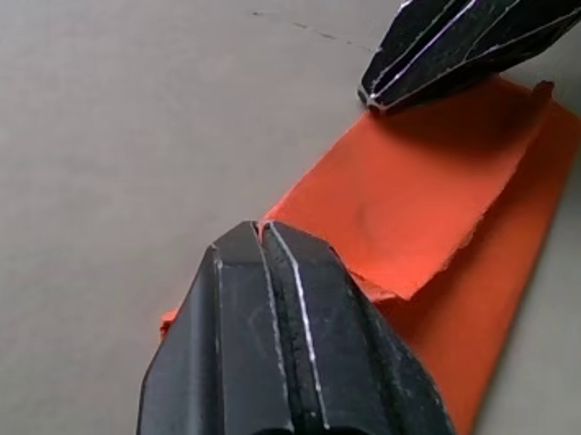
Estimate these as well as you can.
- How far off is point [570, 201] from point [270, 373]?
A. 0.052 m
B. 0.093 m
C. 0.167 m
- B
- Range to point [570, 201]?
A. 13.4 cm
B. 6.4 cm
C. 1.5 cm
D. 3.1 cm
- A
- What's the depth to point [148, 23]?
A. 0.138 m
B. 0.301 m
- A
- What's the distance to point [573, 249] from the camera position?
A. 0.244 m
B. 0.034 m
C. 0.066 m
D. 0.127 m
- D
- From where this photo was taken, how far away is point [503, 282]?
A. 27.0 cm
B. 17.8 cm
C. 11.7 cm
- C
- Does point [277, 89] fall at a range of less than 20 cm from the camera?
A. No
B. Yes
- B
